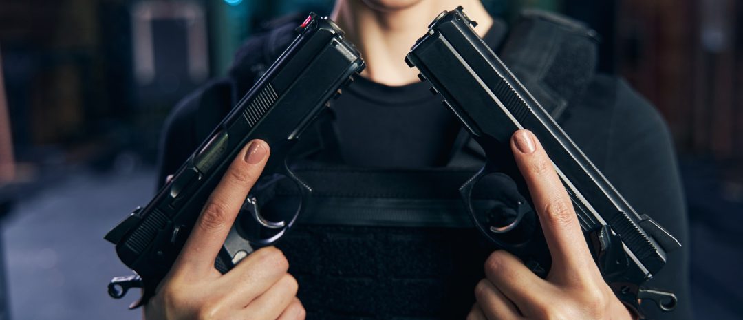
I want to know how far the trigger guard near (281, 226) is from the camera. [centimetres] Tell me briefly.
The trigger guard near (281, 226) sits 49.0 centimetres from the camera.
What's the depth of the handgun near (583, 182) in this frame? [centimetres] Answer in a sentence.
The camera is separated from the handgun near (583, 182) by 46.1 centimetres.
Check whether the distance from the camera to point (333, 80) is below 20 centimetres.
nope
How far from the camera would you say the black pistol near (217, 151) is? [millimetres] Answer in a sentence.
Looking through the camera, the black pistol near (217, 151) is about 491 millimetres away.
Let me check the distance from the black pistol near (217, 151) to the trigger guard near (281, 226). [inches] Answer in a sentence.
The real-world distance between the black pistol near (217, 151) and the trigger guard near (281, 226) is approximately 2.2 inches.
